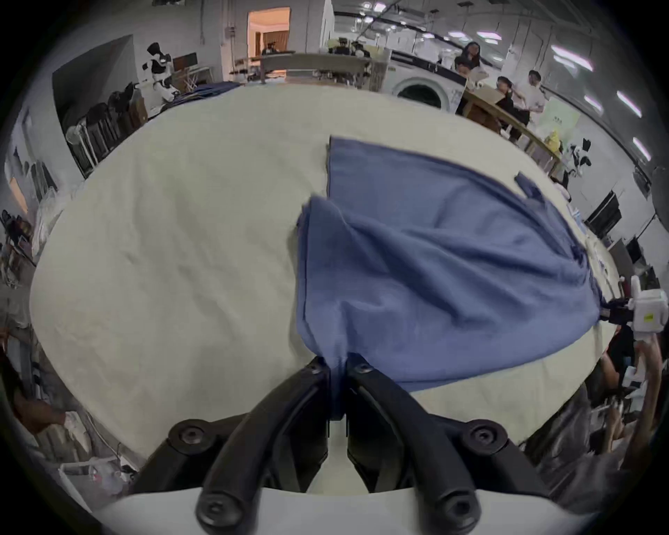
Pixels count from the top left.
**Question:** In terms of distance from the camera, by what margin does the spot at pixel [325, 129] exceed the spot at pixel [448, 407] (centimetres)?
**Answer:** Roughly 14.9 centimeters.

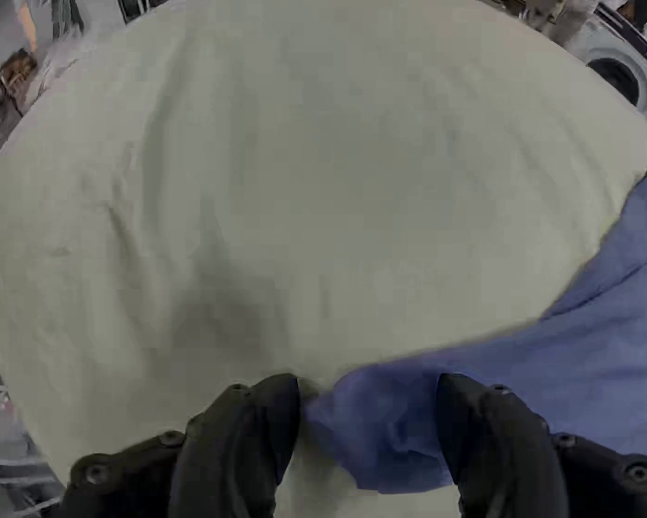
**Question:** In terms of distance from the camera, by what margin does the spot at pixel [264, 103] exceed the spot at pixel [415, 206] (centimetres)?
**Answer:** Roughly 2.9 centimeters.

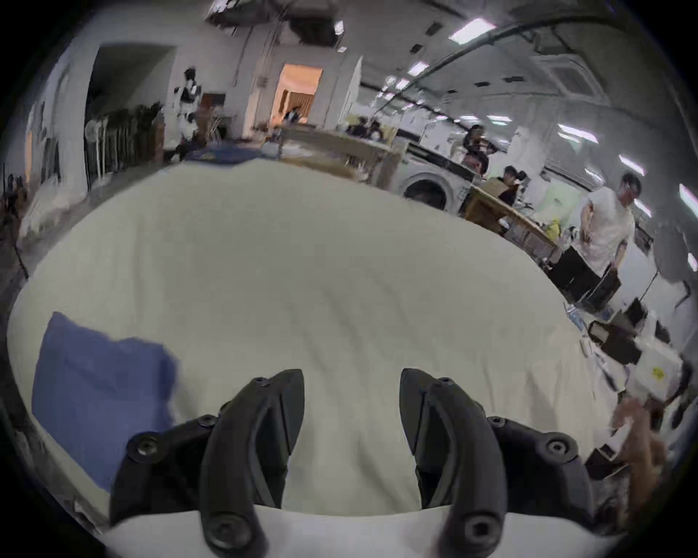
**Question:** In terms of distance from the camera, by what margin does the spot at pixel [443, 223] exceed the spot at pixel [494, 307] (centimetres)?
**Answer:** Roughly 37.9 centimeters.

